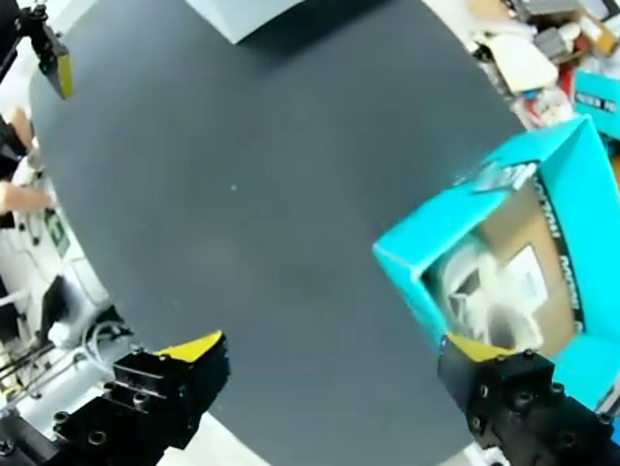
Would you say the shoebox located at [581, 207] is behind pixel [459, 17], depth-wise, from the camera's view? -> no
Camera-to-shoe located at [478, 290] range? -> around 28.6 centimeters
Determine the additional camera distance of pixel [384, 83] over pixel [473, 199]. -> around 10.5 centimeters
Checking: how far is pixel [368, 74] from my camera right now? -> around 34.0 centimeters
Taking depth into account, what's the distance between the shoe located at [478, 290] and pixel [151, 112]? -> around 49.2 centimeters
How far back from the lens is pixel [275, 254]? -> around 35.7 centimeters
